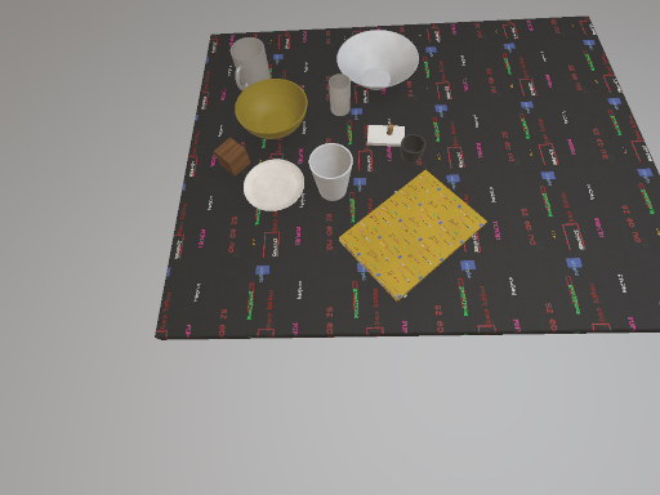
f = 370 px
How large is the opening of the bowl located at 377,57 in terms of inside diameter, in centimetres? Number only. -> 18
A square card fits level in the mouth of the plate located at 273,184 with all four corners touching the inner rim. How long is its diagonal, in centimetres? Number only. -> 13
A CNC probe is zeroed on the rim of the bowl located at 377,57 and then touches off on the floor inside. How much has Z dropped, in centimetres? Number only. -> 6
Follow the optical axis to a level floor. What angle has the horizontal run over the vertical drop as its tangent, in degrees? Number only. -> 24
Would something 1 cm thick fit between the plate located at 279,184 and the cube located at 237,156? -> yes
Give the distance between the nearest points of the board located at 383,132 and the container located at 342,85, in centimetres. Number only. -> 6
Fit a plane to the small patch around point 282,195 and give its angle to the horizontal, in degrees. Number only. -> 1
